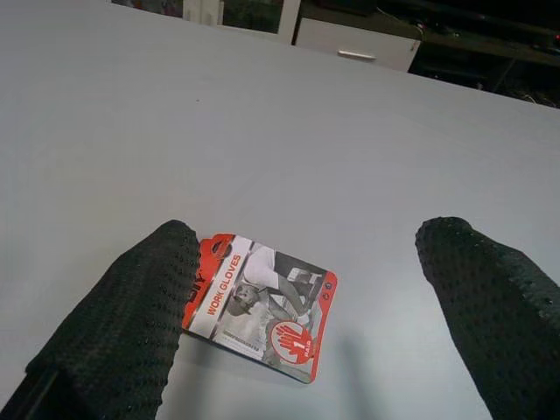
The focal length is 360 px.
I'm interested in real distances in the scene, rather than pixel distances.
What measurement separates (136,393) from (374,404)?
0.169 meters

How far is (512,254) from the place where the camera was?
7.4 cm

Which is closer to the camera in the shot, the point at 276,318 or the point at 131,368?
the point at 131,368

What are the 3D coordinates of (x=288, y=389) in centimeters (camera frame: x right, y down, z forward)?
(0.3, 9.7, 19.3)

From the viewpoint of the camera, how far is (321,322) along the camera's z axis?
0.701 feet

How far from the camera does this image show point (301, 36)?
1.114 metres

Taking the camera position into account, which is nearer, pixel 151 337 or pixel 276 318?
pixel 151 337

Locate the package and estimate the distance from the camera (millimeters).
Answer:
(262, 307), 214 millimeters

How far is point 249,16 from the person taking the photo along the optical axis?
105.9 centimetres

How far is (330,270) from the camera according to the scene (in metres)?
0.265

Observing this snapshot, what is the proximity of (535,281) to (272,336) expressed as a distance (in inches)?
6.13

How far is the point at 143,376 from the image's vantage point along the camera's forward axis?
6.3cm

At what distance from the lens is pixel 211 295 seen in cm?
21.3

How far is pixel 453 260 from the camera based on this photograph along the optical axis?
0.283 ft

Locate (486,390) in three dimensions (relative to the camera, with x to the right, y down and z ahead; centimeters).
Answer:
(4.1, 3.6, 7.2)

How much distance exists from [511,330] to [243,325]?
157 millimetres
